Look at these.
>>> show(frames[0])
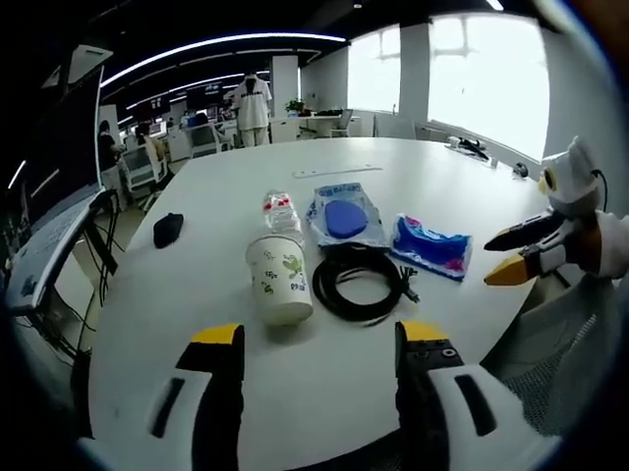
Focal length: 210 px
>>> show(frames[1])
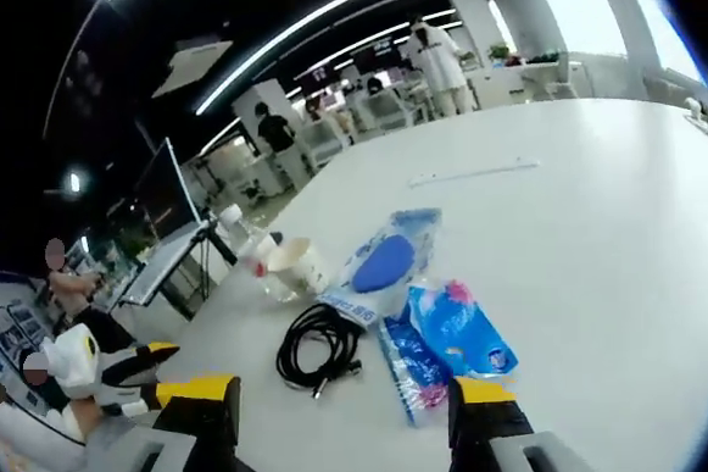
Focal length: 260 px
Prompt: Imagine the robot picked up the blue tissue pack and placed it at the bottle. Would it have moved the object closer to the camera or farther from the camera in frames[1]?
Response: farther

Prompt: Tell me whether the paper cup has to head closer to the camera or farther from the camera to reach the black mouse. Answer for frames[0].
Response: farther

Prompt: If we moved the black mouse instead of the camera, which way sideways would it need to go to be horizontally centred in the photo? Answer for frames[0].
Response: right

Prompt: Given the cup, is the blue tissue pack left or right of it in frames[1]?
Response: right

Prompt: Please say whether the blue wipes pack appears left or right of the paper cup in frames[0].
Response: right

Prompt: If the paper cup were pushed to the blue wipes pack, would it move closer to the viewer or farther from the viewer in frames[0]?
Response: farther

